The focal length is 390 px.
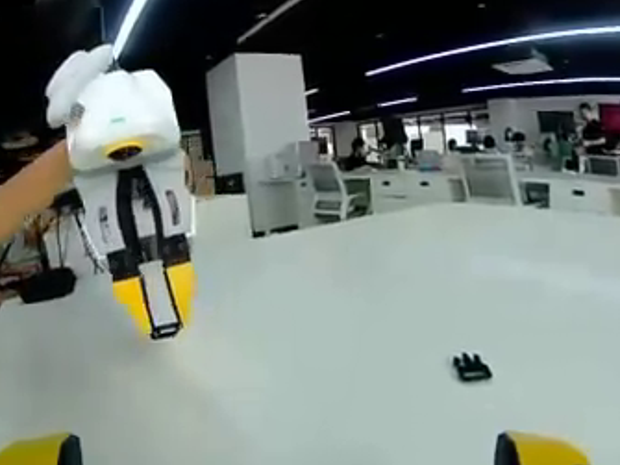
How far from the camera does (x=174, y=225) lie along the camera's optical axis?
0.923 feet

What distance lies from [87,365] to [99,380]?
37 millimetres

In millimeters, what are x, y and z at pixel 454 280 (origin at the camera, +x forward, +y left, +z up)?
(405, -158, -50)

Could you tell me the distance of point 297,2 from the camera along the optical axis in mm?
3664

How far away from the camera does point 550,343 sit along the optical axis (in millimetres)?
240

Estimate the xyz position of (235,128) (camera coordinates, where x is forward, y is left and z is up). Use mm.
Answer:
(4824, 926, 1337)

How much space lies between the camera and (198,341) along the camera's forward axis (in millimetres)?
315

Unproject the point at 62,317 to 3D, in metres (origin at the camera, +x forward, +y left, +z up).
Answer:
(0.407, 0.307, -0.099)

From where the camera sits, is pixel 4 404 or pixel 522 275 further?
pixel 522 275

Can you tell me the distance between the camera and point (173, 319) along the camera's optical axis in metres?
0.277

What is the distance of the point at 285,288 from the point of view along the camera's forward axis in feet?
1.449

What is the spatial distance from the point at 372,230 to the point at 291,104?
4490 millimetres

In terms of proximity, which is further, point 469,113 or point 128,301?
point 469,113

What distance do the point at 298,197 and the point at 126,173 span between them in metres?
3.952

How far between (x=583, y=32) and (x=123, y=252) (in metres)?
5.277

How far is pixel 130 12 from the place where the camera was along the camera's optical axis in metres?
2.946

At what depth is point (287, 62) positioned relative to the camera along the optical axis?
16.021 ft

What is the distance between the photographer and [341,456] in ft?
0.539

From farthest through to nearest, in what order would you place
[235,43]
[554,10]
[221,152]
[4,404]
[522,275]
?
1. [221,152]
2. [235,43]
3. [554,10]
4. [522,275]
5. [4,404]

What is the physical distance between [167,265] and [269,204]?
4.552 metres

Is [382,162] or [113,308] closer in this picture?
[113,308]

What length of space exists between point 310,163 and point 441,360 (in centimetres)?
413.1

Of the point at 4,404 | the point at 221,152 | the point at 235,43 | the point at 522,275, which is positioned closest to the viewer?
the point at 4,404
